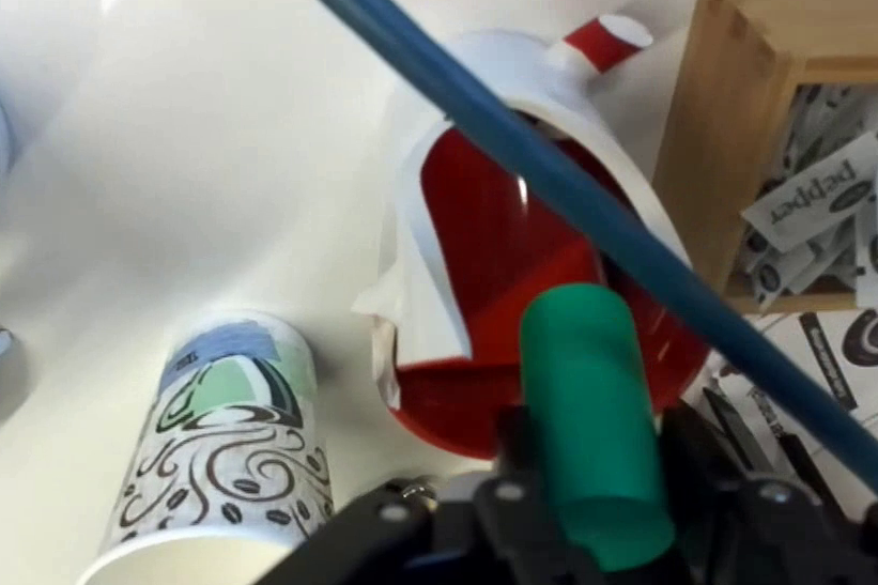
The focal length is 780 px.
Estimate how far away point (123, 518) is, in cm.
24.8
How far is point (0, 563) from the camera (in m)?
0.432
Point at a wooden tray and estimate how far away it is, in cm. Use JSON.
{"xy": [717, 121], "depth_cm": 24.0}
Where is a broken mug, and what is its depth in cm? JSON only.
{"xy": [477, 232], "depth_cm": 21.5}
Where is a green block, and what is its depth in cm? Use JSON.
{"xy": [591, 388], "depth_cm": 16.6}
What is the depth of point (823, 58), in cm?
20.2
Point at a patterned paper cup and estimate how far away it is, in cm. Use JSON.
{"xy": [228, 462], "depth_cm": 25.6}
